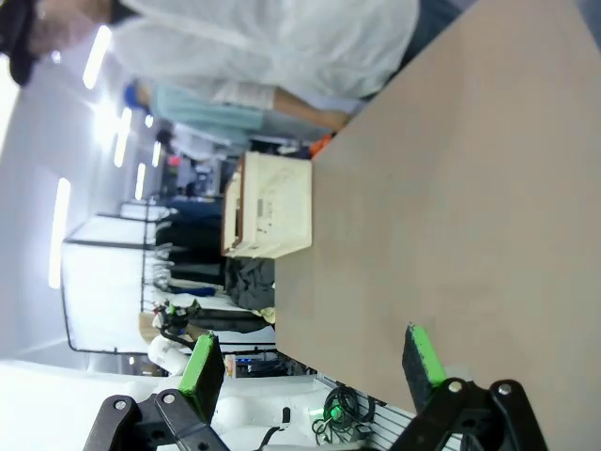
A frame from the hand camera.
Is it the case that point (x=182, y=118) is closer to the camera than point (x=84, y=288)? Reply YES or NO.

YES.

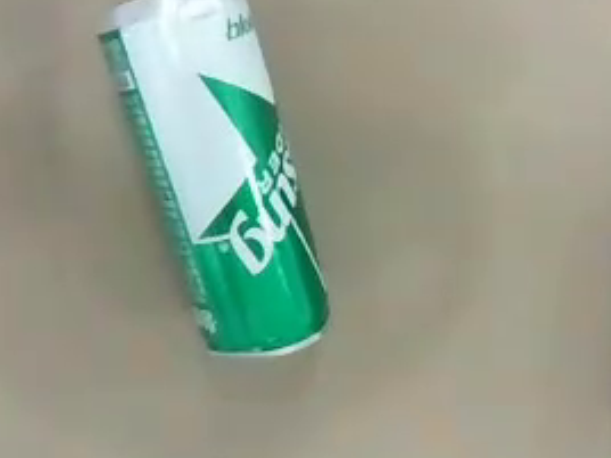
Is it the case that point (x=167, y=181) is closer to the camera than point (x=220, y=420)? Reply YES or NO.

YES.

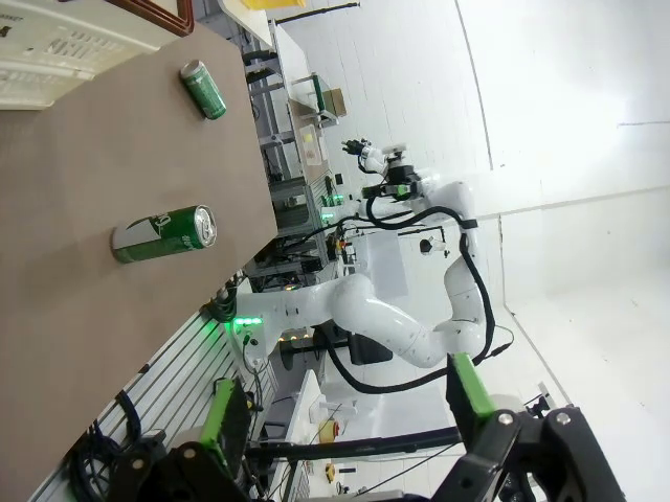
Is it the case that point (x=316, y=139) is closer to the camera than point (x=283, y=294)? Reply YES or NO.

NO.

